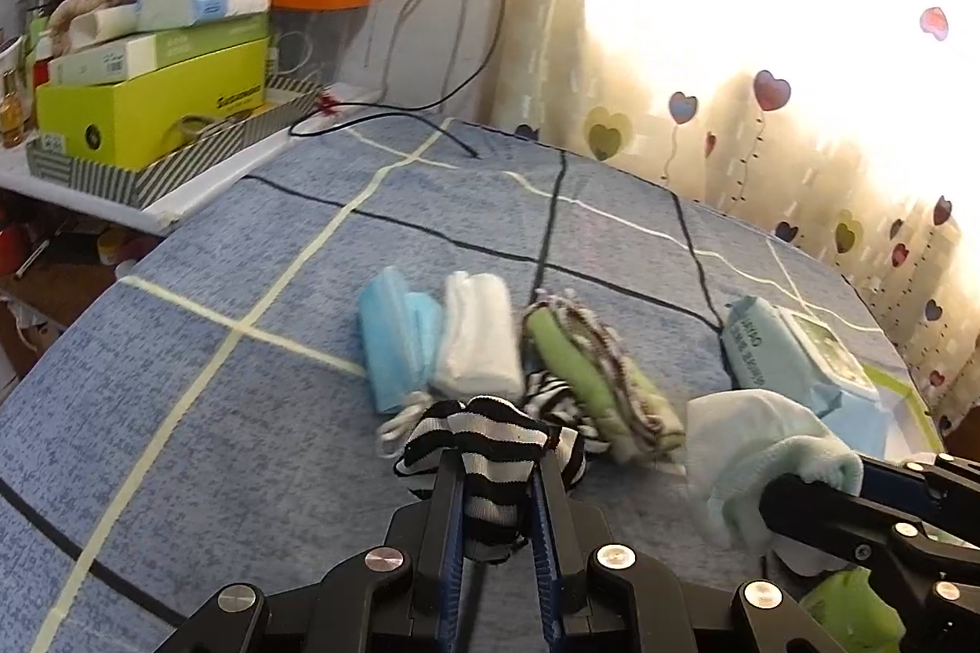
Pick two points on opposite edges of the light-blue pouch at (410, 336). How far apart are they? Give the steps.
True size ≈ 4.3 cm
Edges: (363, 343), (440, 332)
Size in pixels = √((440 - 363)² + (343 - 332)²) = 78 px
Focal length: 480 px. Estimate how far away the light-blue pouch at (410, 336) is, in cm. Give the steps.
Depth = focal length · true size / size in pixels = 480 · 4.3 / 78 = 26.5 cm
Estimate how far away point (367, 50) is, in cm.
65.6
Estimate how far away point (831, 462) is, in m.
0.111
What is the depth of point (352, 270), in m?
0.315
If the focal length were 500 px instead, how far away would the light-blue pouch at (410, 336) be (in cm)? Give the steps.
Depth = focal length · true size / size in pixels = 500 · 4.3 / 78 = 27.6 cm
